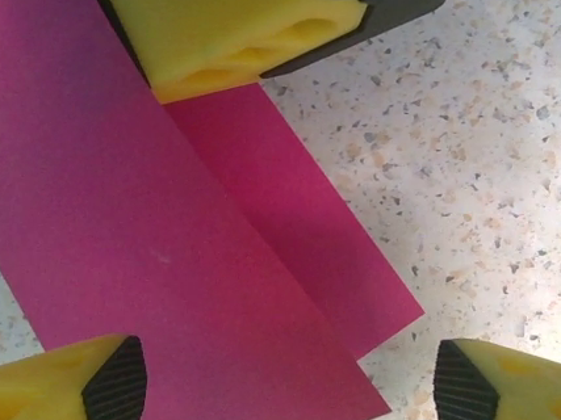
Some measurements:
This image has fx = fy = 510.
(1) How far is the point at [377, 386] from me, looking through this camera? (in cm)
Solution: 13.6 cm
(2) What distance is the point at [436, 47] from the camera at? (in cm)
Solution: 13.7 cm
(3) Depth reading at the point at [247, 297]? (in cm)
Solution: 9.9 cm
